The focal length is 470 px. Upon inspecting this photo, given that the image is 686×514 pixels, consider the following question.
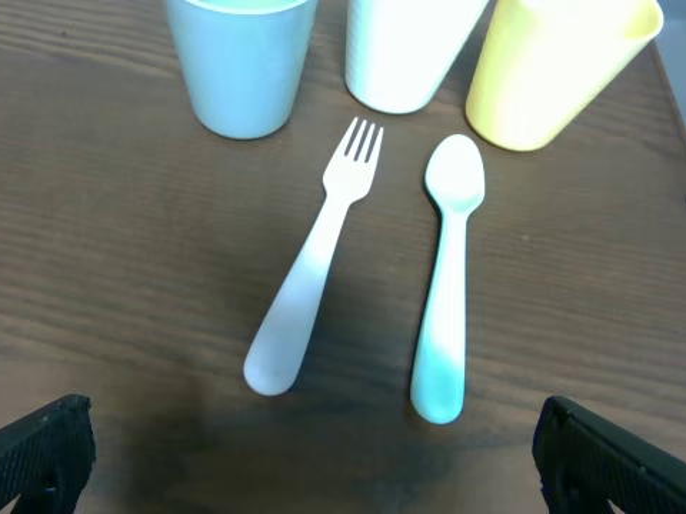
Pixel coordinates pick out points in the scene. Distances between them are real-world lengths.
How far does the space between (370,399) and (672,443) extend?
0.432ft

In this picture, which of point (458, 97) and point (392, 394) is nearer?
point (392, 394)

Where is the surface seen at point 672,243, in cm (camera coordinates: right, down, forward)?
(18.4, -0.8, 27.3)

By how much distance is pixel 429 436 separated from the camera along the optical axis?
191 millimetres

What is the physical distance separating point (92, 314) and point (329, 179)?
134mm

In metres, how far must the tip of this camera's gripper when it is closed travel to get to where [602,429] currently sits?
0.054

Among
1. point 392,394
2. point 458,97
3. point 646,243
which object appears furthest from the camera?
point 458,97

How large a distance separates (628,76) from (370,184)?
23.8 cm

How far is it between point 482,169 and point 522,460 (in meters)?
0.150

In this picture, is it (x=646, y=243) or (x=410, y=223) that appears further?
(x=646, y=243)

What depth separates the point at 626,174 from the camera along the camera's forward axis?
29.7 centimetres

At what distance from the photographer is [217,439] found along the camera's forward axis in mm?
175

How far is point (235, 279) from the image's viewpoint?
0.212 m

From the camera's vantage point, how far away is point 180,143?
250 mm

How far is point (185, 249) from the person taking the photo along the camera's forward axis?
21.6 centimetres

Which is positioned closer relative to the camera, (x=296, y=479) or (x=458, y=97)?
(x=296, y=479)

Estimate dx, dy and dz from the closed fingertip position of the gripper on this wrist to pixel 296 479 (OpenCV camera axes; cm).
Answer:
(-0.9, 5.0, 7.9)

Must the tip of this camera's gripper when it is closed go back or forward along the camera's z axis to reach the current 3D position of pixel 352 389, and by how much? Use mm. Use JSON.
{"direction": "forward", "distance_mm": 100}

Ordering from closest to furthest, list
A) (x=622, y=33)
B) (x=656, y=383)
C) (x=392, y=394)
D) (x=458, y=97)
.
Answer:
(x=392, y=394)
(x=656, y=383)
(x=622, y=33)
(x=458, y=97)

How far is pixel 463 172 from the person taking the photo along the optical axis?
0.857 ft

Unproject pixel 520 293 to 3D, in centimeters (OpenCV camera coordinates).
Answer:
(8.7, 1.8, 23.6)

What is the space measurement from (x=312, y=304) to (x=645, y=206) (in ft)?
0.694

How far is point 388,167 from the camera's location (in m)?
0.266

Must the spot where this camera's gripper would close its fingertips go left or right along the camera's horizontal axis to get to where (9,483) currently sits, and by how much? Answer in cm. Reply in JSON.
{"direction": "left", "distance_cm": 4.4}

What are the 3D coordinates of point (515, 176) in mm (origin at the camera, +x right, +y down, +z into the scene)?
(100, -47, 280)

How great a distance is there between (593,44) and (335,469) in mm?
215

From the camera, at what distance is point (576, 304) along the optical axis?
0.238 metres
